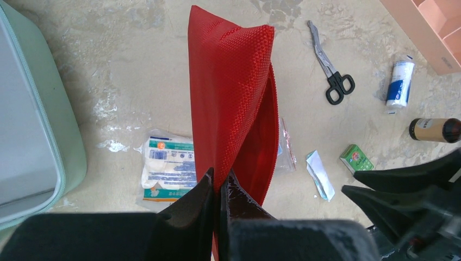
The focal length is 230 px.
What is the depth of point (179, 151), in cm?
32.1
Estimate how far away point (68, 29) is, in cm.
28.8
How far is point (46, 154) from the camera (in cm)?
28.4
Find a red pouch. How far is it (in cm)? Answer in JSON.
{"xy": [231, 73], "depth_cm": 9.3}
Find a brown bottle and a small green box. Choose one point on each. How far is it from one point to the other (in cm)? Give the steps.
Brown bottle: pixel (433, 130), depth ≈ 42.3 cm
Small green box: pixel (353, 157), depth ≈ 40.5 cm
Difference across the image ≈ 16.4 cm
Depth difference = 42.3 − 40.5 = 1.8 cm
Straight-line distance = √(difference across the image² + depth difference²) = √(16.4² + 1.8²) = 16.5 cm
